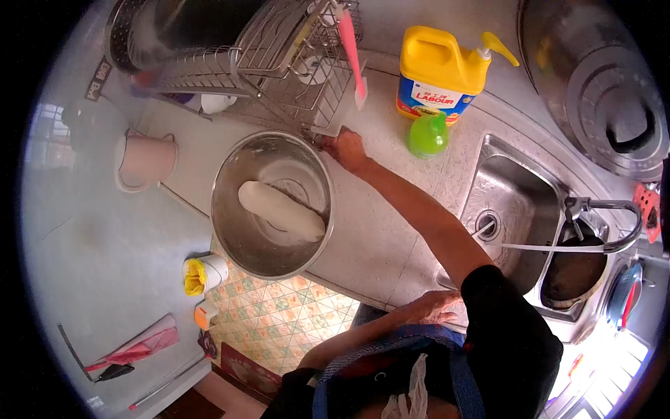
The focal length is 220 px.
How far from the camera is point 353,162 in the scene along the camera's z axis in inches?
16.06

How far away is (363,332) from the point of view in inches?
13.72

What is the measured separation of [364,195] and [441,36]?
1.181 feet

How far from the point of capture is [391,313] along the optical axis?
35.3cm

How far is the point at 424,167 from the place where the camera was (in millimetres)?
461

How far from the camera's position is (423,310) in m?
0.34

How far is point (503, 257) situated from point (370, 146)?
61.5 cm

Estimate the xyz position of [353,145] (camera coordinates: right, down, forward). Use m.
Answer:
(0.006, -0.123, 0.414)

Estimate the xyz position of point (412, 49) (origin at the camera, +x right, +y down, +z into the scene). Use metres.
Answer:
(0.092, -0.235, 0.246)

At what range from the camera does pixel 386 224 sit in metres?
0.48

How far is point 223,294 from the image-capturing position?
1492mm

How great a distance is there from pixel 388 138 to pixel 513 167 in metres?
0.49

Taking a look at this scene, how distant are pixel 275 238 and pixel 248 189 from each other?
0.14 meters

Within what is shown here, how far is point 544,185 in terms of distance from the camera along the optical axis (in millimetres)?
539

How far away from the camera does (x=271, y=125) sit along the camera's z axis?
465 millimetres

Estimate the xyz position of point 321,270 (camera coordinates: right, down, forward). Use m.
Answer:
(-0.069, 0.148, 0.492)
